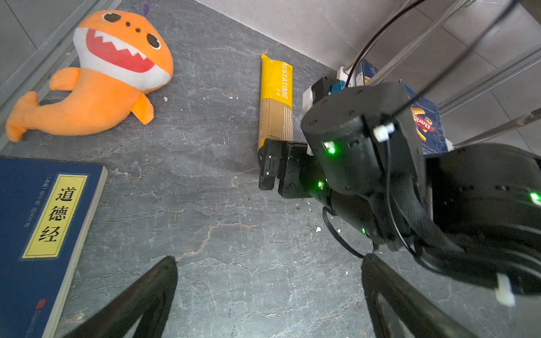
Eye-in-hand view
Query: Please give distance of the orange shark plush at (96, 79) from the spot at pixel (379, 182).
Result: 0.359 m
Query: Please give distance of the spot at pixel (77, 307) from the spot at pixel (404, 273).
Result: 0.560 m
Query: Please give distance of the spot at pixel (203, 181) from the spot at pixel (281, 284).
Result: 0.206 m
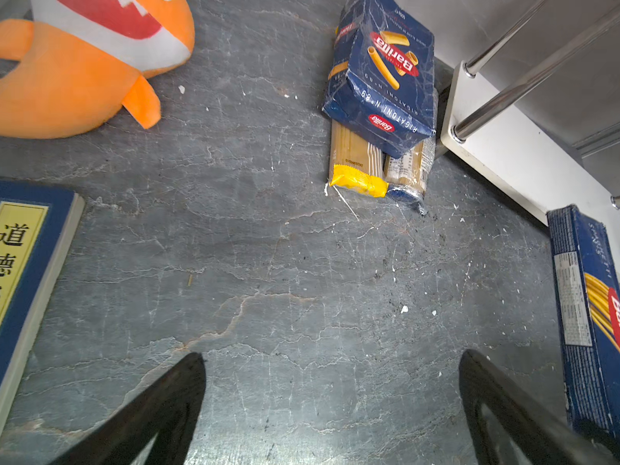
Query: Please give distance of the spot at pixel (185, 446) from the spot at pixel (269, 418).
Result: 0.202 m
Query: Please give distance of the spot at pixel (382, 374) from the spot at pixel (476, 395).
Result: 0.254 m
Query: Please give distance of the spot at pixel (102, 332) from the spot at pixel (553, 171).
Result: 0.708 m
